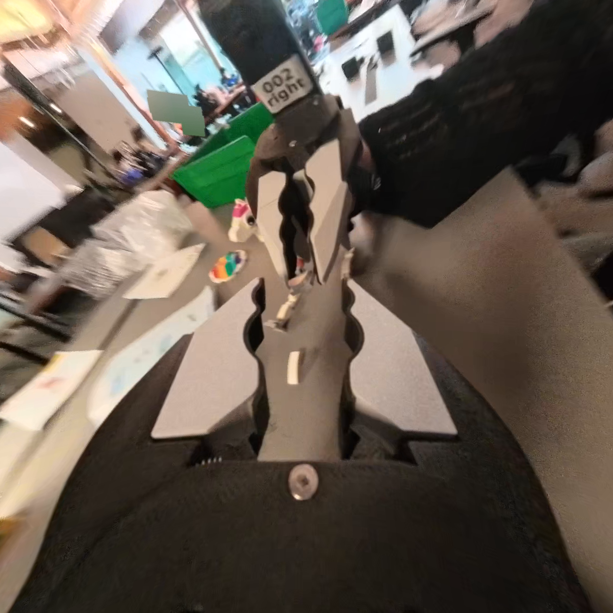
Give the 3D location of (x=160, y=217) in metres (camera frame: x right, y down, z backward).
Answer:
(-0.287, -0.175, -0.505)

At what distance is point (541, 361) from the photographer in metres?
0.139

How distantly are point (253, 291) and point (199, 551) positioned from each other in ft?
0.298

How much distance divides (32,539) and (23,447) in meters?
0.177

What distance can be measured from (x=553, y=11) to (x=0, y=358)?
601.7 cm

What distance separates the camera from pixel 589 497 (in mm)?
105

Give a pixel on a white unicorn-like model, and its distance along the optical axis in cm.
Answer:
[244, 220], 28.8 cm

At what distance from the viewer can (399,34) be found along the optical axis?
1.262m

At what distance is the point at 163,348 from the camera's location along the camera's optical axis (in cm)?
29.8

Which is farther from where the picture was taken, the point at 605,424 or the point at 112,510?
the point at 605,424

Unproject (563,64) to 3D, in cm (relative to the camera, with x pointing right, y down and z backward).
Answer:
(21.4, -20.2, -21.4)

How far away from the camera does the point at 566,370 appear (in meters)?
0.132

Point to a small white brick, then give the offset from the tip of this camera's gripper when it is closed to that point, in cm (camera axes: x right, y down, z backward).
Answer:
(293, 367), offset (-1.0, 6.4, -5.4)

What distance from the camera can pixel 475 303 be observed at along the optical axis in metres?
0.175

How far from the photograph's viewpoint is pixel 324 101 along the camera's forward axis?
19.4cm

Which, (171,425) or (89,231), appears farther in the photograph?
(89,231)

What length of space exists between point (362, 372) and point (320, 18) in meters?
4.232

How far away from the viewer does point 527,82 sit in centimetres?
22.0
